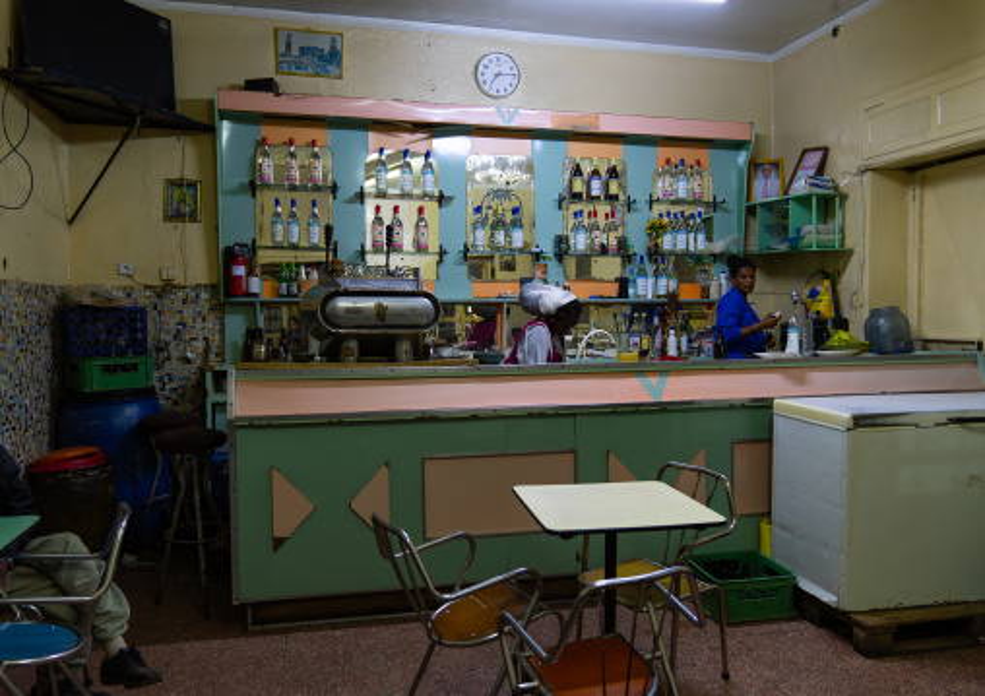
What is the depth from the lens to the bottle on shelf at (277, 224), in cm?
558.2
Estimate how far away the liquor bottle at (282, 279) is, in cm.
555.9
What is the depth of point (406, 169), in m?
5.746
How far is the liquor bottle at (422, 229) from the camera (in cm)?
582.0
